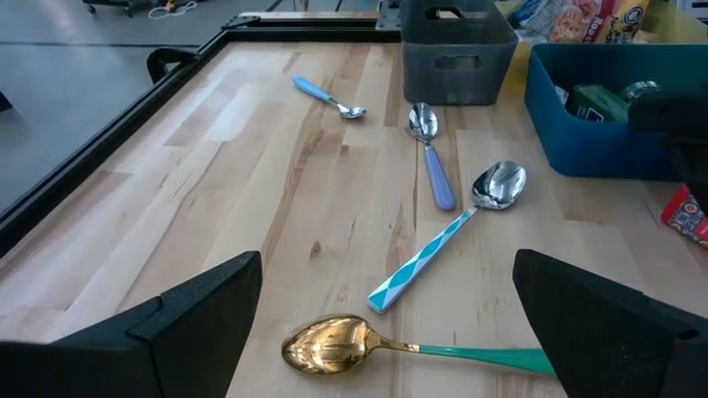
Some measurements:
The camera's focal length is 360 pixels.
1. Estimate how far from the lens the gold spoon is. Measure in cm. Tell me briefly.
Estimated at 23.7 centimeters.
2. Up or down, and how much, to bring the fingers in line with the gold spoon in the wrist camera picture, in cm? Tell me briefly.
Around 11.3 centimeters down, I think.
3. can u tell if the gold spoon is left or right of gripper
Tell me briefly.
Left.
